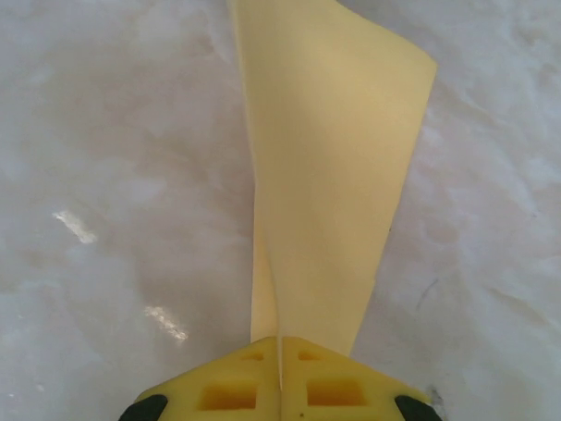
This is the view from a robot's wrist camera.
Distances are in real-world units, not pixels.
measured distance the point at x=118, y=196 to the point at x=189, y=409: 7cm
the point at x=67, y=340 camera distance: 9cm
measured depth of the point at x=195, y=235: 11cm
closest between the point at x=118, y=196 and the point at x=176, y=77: the point at x=118, y=196
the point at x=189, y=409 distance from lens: 6cm
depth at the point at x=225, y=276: 11cm
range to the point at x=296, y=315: 11cm
